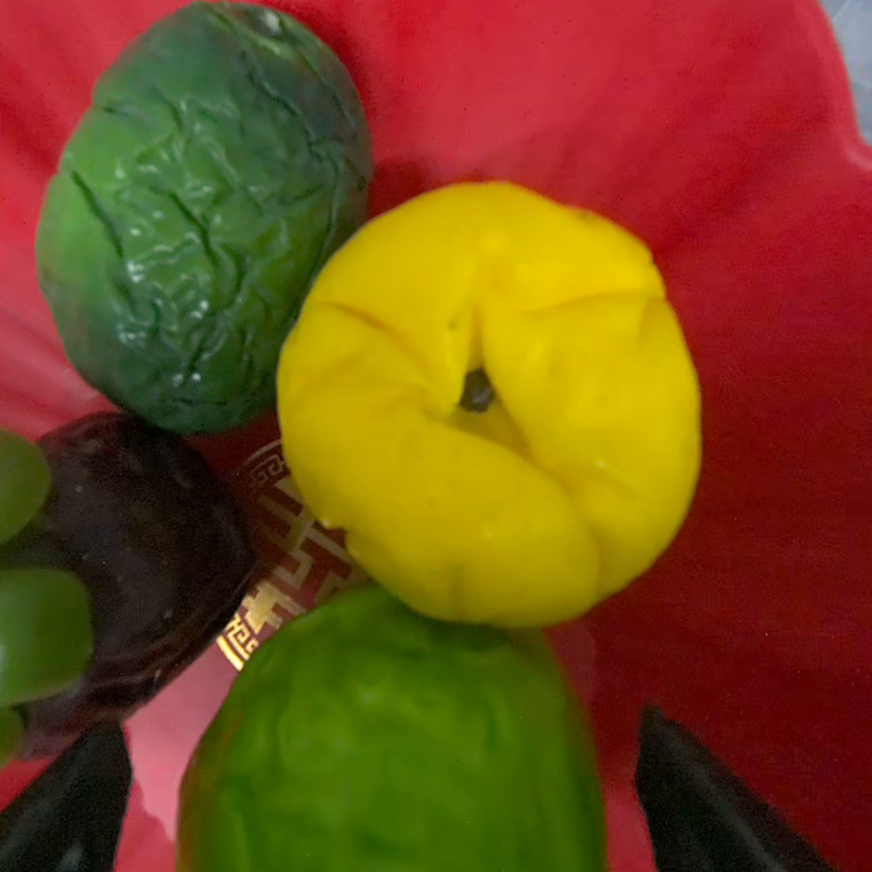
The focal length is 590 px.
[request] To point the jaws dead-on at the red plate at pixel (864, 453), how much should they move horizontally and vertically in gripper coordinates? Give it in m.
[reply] 0.087 m right, 0.035 m up
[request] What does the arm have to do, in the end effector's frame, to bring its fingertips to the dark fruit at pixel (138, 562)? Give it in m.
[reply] 0.037 m left, 0.025 m up, 0.014 m forward
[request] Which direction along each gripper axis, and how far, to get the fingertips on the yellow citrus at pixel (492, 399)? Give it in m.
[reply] 0.017 m right, 0.054 m up, 0.010 m forward
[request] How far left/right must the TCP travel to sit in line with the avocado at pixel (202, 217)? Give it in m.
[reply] 0.025 m left
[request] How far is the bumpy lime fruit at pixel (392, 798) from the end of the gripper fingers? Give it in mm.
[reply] about 21 mm
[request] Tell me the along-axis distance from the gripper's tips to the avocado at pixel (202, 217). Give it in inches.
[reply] about 1.2 in
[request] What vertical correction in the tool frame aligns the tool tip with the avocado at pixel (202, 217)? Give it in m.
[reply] 0.073 m up
